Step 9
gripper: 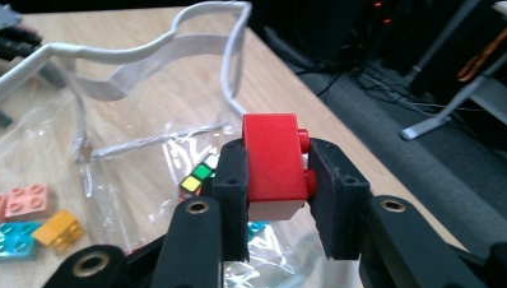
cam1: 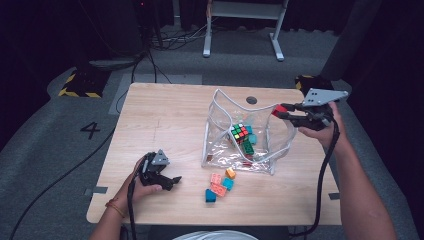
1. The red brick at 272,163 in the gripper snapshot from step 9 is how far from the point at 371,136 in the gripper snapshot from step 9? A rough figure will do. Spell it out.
One hundred sixty-four centimetres.
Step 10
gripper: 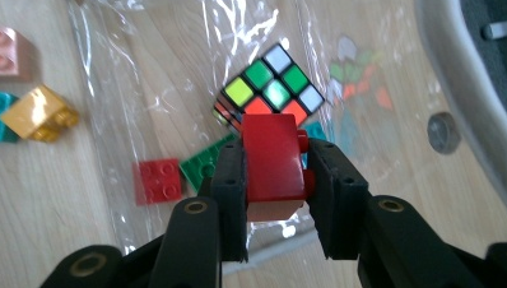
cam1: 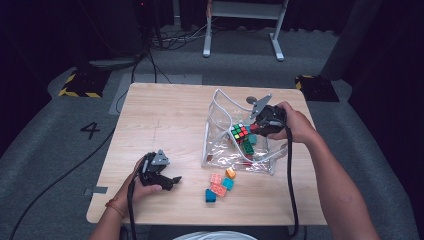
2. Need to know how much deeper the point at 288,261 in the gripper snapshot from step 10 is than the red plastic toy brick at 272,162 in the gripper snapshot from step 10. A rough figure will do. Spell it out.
Sixteen centimetres.
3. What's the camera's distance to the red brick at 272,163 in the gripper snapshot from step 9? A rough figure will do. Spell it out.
Nine centimetres.
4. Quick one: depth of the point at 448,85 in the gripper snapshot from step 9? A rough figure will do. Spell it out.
One hundred eighty-six centimetres.
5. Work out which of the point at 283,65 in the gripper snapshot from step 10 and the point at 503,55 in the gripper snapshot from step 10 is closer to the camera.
The point at 283,65 in the gripper snapshot from step 10.
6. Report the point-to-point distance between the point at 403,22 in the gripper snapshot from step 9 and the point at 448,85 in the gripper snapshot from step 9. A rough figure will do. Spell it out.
Fifty-three centimetres.
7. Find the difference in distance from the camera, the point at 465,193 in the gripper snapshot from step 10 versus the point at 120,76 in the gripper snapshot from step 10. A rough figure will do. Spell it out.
Ten centimetres.
